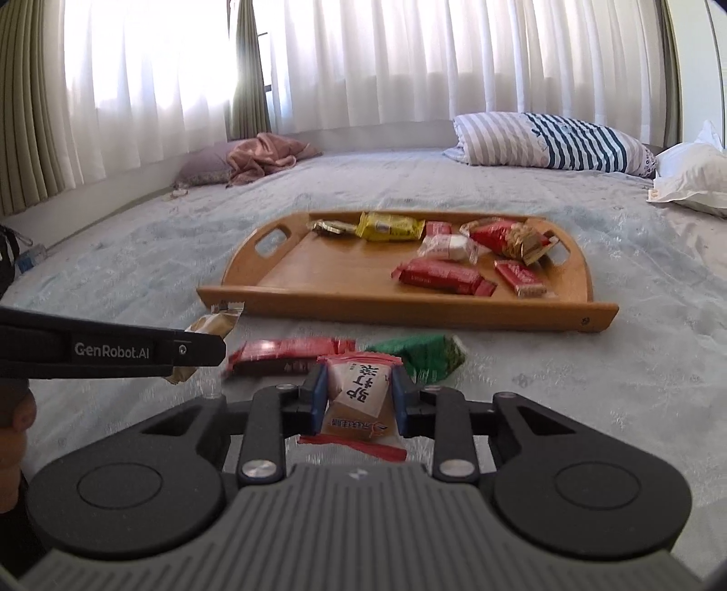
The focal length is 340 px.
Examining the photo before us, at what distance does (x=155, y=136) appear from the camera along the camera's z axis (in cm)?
102.4

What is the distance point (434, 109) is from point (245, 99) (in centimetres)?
93.3

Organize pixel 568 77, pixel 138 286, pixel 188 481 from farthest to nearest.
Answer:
pixel 568 77, pixel 138 286, pixel 188 481

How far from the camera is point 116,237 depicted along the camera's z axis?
0.609 metres

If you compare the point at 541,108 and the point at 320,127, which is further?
the point at 320,127

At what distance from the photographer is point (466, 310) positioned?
0.241 meters

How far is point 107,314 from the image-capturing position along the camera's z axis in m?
0.304

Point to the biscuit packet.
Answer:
[214, 325]

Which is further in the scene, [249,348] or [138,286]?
[138,286]

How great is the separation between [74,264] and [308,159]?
1.226 m

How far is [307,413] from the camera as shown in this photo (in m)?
0.094

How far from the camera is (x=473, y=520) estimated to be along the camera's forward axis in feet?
0.139

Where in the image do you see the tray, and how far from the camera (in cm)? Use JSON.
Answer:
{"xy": [318, 277], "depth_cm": 33.5}

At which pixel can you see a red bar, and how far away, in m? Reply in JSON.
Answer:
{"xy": [291, 355], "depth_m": 0.213}

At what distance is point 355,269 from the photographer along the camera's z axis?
0.345 meters

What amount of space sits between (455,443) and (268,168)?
120.3 cm

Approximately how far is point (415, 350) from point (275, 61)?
1.831 metres

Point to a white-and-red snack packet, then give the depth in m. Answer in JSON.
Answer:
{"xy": [359, 400], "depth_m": 0.120}

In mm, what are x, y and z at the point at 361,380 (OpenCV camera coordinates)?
(0, 34, 125)

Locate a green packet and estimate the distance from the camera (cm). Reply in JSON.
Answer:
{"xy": [423, 355], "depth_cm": 19.9}

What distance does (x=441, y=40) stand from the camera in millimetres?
1255

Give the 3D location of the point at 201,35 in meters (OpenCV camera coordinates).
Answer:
(-0.741, -1.183, 1.110)
